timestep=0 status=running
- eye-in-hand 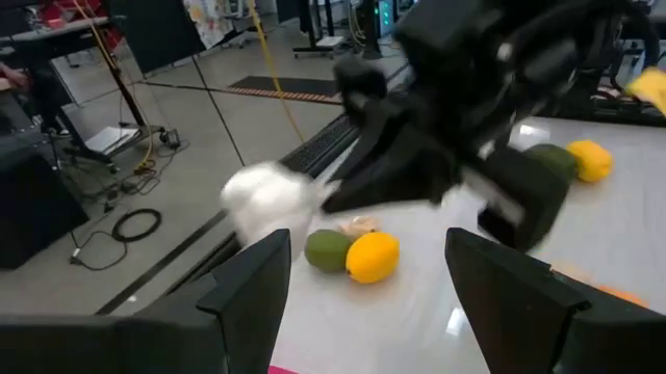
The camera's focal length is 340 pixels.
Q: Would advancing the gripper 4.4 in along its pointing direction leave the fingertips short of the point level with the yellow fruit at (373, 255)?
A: yes
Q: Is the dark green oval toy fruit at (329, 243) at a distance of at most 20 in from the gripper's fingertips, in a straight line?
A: yes
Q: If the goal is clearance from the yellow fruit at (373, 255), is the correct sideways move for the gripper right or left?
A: left
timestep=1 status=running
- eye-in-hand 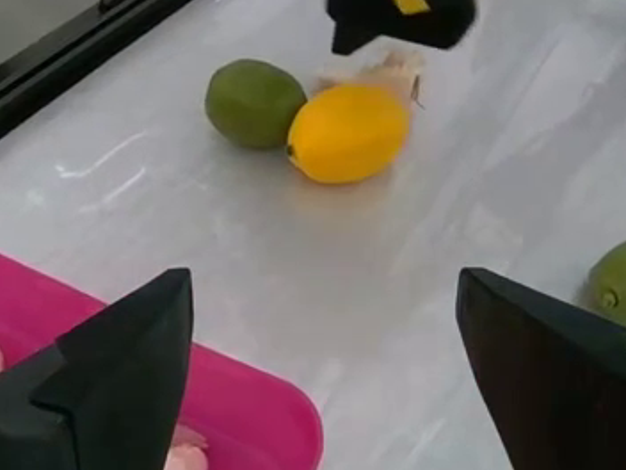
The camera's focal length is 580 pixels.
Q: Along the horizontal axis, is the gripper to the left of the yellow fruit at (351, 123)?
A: yes
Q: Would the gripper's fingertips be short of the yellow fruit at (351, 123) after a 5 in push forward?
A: yes
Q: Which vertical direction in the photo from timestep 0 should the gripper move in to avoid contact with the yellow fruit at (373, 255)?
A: up
